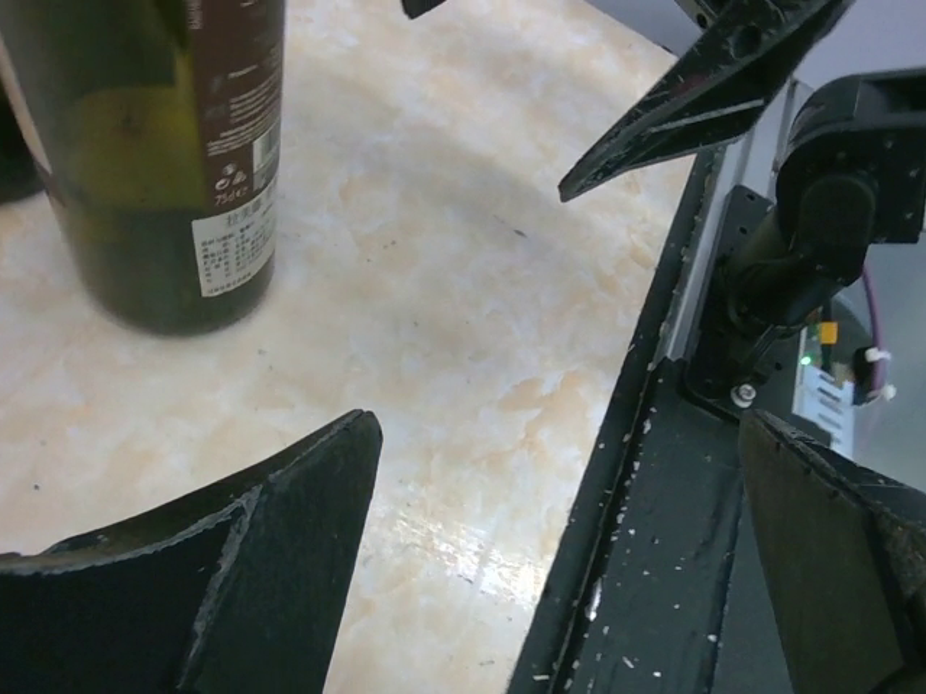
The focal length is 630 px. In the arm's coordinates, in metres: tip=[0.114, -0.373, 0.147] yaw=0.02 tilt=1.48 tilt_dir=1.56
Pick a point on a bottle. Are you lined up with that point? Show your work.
Bottle: at (143, 78)
Going straight down, the gripper lands at: (444, 573)
Gap right in the image ≈ -0.114 m
Gap up in the image ≈ 0.076 m
Image right, in the arm's axes = (cos(yaw), sin(yaw)) = (cos(0.02), sin(0.02)) = (1.000, 0.020)
Image up, in the arm's axes = (-sin(yaw), cos(yaw)) = (-0.020, 1.000)
Move = gap right × image right + gap up × image up = -0.114 × (1.000, 0.020) + 0.076 × (-0.020, 1.000) = (-0.116, 0.074) m
Goal = tip + move = (0.114, -0.373) + (-0.116, 0.074) = (-0.002, -0.299) m
Length of the move = √((-0.116)² + 0.074²) = 0.138 m
Lined up (within 0.02 m)? 0.138 ≥ 0.02, so no
